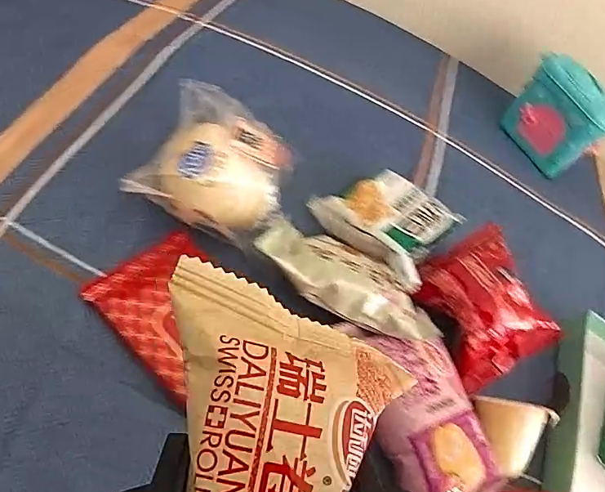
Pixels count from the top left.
<question>distance from camera to pixel (75,205)? Answer in a sentence.</question>
<answer>It's roughly 23.2 centimetres from the lens.</answer>
<question>Of pixel (458,238) and pixel (454,310), which is a longer way from the camera? Answer in a sentence.</question>
<answer>That would be pixel (458,238).</answer>
<question>Pixel (75,205) to pixel (458,238), how far? Tell me briefly.</question>
<answer>roughly 22.5 centimetres</answer>
